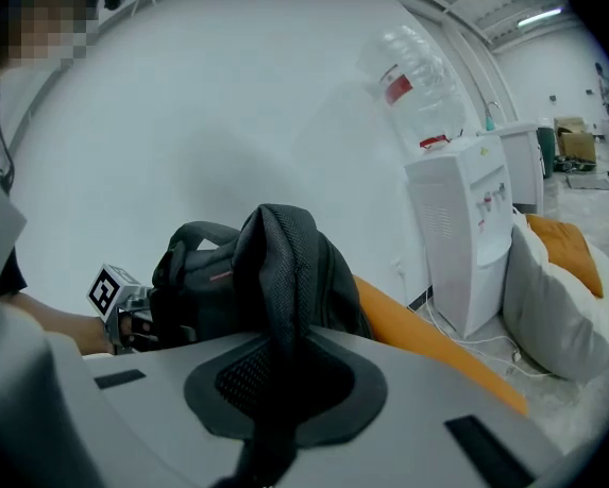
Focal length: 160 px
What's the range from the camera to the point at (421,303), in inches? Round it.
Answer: approx. 33in
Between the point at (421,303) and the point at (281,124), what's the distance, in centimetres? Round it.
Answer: approx. 118cm
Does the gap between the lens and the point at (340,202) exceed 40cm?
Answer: yep
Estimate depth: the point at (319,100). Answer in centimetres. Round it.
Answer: approx. 54cm
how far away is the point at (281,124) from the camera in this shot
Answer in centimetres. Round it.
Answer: approx. 53cm
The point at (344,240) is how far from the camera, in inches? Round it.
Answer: approx. 26in
